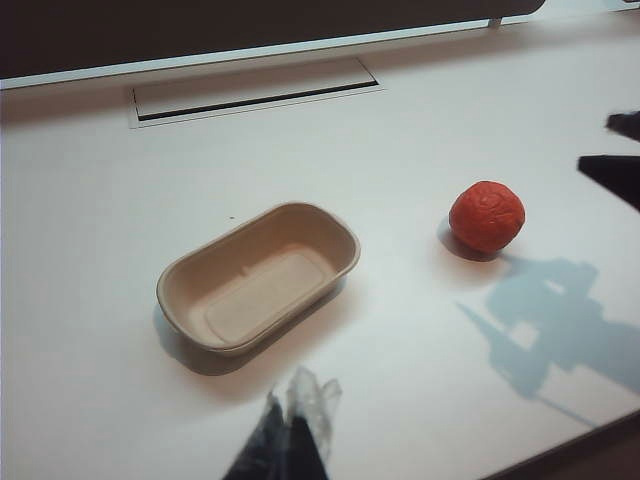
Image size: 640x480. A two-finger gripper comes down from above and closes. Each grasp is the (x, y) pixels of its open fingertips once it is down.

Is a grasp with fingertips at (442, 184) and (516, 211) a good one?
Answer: No

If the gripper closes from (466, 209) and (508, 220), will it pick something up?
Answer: No

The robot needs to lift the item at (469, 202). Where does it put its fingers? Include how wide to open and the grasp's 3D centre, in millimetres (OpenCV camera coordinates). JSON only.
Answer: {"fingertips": [[445, 202], [529, 232]], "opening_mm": 90, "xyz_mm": [169, -26, 487]}

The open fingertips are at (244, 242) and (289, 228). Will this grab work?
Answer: No

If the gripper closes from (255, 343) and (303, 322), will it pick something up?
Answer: No

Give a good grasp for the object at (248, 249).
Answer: [[269, 312], [291, 354]]

